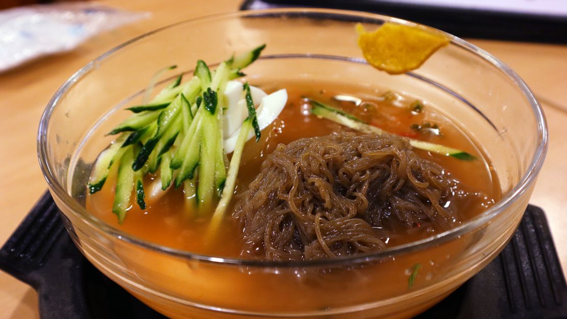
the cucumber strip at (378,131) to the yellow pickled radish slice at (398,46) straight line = 4 cm.
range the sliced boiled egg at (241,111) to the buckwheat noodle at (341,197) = 8 cm.
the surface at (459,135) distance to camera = 29 cm.
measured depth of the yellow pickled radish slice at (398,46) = 30 cm.
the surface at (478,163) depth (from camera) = 27 cm.
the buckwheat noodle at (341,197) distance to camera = 23 cm.
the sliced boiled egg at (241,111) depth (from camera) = 29 cm.
